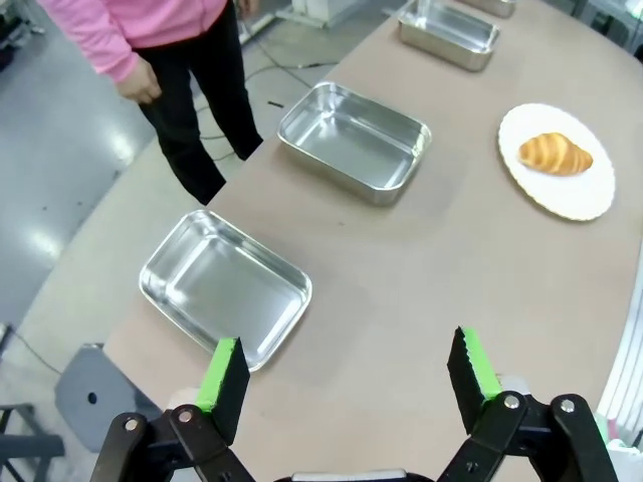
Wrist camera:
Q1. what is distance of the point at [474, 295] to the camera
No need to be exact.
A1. Looks like 421 mm.

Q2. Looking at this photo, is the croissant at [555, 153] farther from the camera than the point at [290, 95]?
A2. No.

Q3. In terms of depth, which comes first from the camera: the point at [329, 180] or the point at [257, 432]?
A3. The point at [257, 432] sits closer.

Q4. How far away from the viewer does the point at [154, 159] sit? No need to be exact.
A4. The point at [154, 159] sits about 1687 mm away.

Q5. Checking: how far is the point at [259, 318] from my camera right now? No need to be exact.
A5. About 422 mm from the camera.

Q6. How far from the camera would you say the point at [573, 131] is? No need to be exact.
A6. I'd estimate 503 mm.

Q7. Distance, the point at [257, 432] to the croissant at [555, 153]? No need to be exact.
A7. Roughly 547 mm in a straight line.

